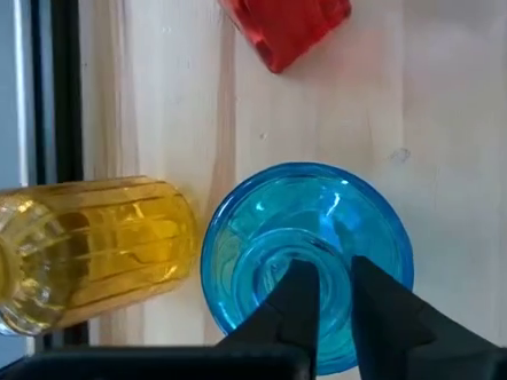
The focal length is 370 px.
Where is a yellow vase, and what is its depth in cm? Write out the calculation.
Position in the image: (63, 251)
Endpoints: (55, 184), (71, 324)
Apparent size = √((71 − 55)² + (324 − 184)²) = 141 px
Actual size ≈ 5.4 cm
Depth = focal length × actual size / apparent size = 370 × 5.4 / 141 = 14.2 cm
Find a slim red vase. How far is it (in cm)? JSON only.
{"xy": [282, 24], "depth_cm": 16.3}
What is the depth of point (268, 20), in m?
0.156
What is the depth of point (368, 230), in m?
0.105
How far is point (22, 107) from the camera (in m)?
0.206
